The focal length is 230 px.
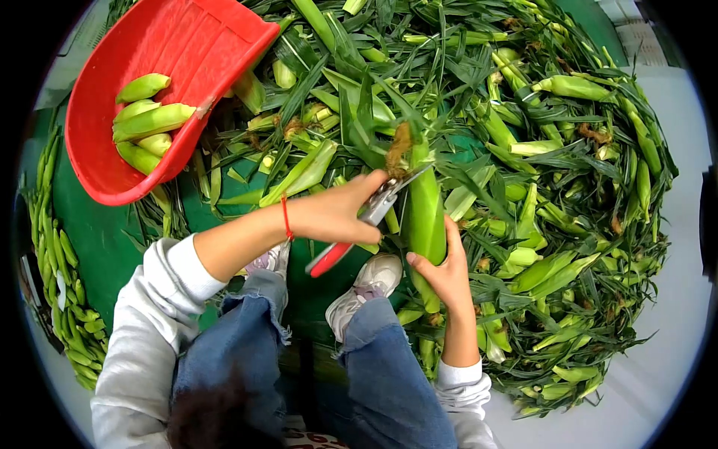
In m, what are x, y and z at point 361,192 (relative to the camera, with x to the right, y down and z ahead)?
(-0.006, -0.036, 0.253)

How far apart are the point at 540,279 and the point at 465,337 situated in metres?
0.37

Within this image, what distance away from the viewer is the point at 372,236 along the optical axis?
0.24 metres

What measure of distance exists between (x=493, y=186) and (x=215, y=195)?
2.054 ft

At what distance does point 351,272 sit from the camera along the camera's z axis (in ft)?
1.78

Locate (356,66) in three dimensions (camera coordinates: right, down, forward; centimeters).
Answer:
(-1.9, -28.5, 34.6)

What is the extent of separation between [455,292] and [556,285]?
1.447 ft

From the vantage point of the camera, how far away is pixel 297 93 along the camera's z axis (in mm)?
338

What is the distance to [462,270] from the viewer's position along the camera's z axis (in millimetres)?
302

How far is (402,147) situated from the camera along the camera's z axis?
23.8cm

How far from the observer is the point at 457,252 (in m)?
0.30

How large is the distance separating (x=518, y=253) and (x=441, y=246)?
1.143 ft

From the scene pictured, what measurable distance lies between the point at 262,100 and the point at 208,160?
0.19m

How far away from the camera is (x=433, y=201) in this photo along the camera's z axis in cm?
27.5

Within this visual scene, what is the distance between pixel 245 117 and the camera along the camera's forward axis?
38.2cm

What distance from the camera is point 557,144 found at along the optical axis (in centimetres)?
42.6

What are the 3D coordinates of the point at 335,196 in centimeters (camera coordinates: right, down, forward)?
(-3.2, -2.9, 23.7)
